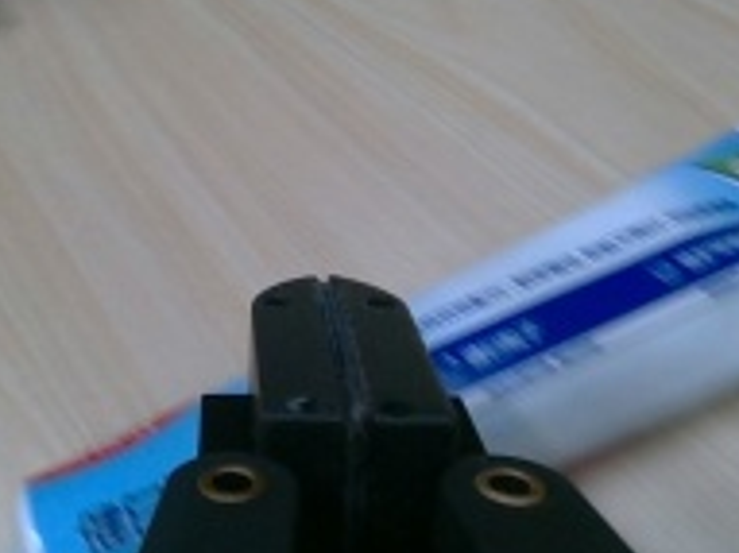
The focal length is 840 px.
**Checking: how far is the tube located at (659, 299) from my camera right now?**
0.167 m

**Find the distance between the spot at pixel (640, 13) and the camera.**
0.250 m

**Depth reading at the spot at pixel (141, 230)?**
0.222 m

**How far into the scene is the spot at pixel (330, 148), counting from the camera?**
0.232 m

